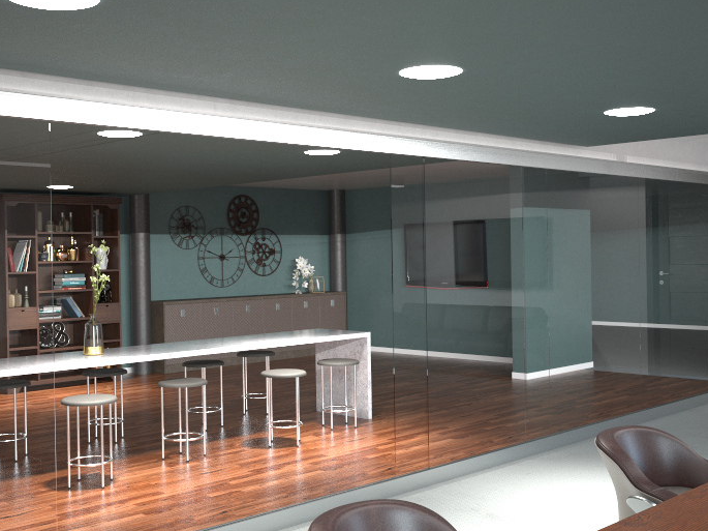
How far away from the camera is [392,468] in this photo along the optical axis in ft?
18.7

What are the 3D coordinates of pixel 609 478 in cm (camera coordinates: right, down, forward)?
(148, 124, 537)

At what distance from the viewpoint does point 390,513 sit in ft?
6.88

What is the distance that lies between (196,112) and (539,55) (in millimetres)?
1552

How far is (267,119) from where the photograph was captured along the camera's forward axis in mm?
4309

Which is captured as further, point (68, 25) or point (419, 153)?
point (419, 153)

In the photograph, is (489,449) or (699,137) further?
(699,137)

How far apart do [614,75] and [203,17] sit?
5.98 ft

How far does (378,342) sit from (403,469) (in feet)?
24.1

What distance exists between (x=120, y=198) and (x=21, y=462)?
261 inches

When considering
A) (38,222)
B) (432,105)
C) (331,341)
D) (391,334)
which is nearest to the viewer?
(38,222)

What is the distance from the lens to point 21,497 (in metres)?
3.53

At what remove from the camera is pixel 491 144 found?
5.57 meters

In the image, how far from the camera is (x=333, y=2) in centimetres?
256

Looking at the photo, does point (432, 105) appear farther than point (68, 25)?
Yes

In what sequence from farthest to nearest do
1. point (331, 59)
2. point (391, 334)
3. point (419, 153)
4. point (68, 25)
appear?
point (391, 334) > point (419, 153) > point (331, 59) > point (68, 25)

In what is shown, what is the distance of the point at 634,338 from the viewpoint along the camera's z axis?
7.02m

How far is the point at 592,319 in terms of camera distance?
6.58 m

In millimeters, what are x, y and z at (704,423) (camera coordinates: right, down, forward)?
(2651, 1197, 7015)

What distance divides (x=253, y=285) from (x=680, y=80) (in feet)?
27.9

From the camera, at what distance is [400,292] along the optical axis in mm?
5120

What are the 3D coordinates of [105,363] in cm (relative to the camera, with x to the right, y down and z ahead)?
(-154, 61, 568)

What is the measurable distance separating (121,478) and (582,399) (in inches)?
125
